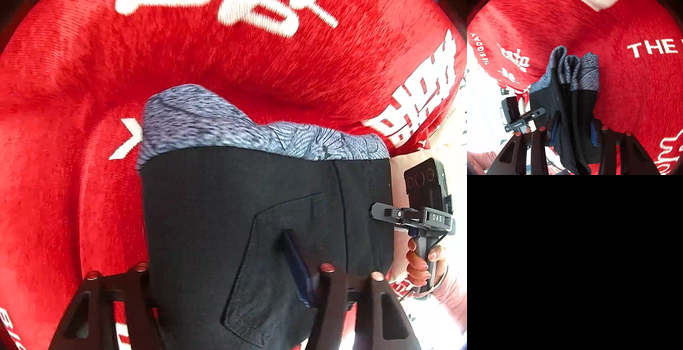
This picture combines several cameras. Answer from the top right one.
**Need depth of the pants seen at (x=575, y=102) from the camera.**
around 11 centimeters

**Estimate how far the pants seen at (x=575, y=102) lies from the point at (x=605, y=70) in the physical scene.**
around 8 centimeters

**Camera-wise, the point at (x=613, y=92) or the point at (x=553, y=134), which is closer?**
the point at (x=553, y=134)

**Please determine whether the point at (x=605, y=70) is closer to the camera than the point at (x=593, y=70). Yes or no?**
no

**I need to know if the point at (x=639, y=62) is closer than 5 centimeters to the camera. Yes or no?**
no

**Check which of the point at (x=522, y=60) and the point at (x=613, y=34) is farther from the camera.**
the point at (x=522, y=60)

